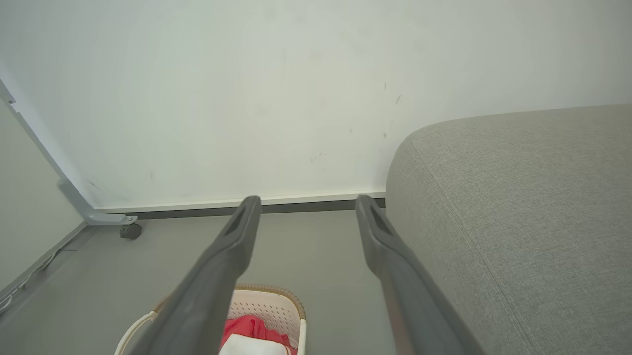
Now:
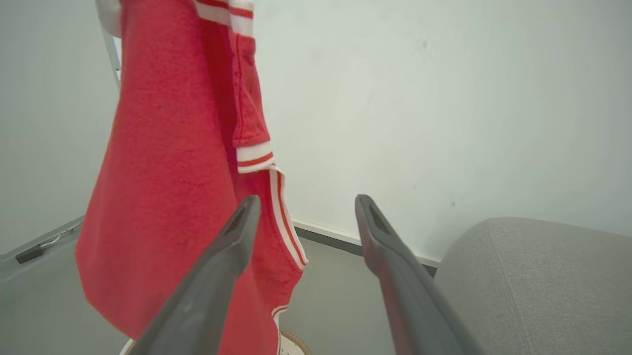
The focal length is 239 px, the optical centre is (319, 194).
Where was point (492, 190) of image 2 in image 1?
[410, 111]
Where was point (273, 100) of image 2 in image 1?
[186, 84]
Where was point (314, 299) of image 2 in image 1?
[290, 260]
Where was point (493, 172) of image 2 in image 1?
[405, 94]
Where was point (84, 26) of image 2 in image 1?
out of view
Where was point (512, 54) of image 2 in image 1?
out of view
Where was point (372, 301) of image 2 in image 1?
[342, 244]
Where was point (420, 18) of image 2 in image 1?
out of view
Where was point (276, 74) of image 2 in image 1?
[180, 56]
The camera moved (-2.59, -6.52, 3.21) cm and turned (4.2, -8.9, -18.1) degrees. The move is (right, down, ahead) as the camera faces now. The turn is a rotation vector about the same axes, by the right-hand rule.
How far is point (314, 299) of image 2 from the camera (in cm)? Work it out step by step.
Match in image 1: (290, 260)
Lens distortion: small
With the camera's turn undone = (290, 260) rotated by (-4.2, 8.9, 18.1) degrees = (304, 271)
Disparity in y = 271 − 299 = -28 px
Pixels from centre = 271 − 194 = 77 px
Depth = (focal length × move down − pixels from centre × move ahead) ÷ disparity = (239 × (-6.52) − 77 × 3.21) ÷ (-28) = (-1558.28 − 247.17) ÷ (-28) = -1805.45 ÷ (-28) = 64.5 cm
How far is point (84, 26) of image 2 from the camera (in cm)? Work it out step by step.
Match in image 1: out of view, so can't triangulate
Estimated depth ≈ 62.6 cm
